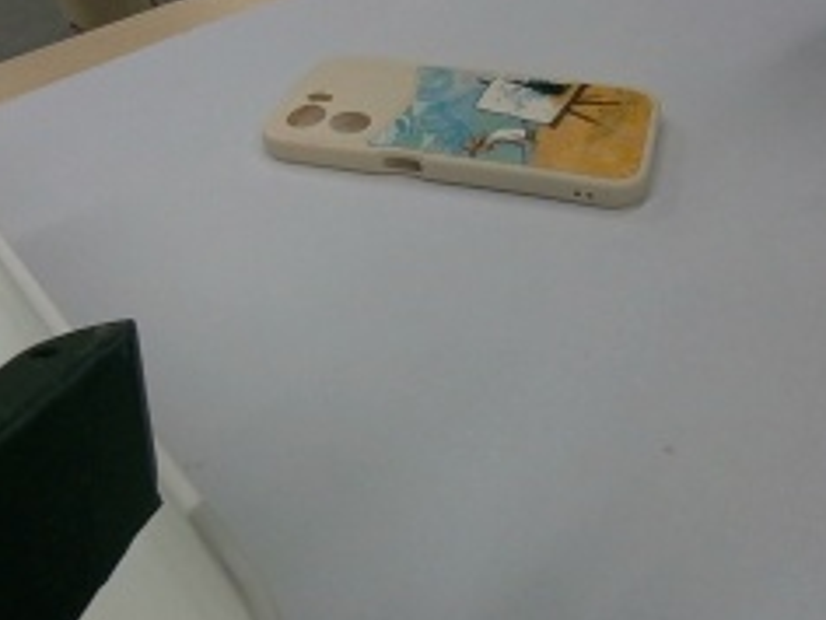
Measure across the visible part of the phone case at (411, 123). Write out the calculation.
Actual span ~ 16.9 cm
Edges: (273, 108), (652, 150)
Apparent span = sqrt((652 - 273)**2 + (150 - 108)**2) = 381 px
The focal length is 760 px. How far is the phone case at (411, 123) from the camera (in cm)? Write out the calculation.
Distance from the camera = focal length * actual span / apparent span = 760 * 16.9 / 381 = 33.7 cm
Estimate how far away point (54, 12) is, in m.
2.12
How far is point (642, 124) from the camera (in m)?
0.33
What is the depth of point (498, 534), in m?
0.20
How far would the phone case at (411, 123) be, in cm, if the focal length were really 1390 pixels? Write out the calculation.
Distance from the camera = focal length * actual span / apparent span = 1390 * 16.9 / 381 = 61.7 cm
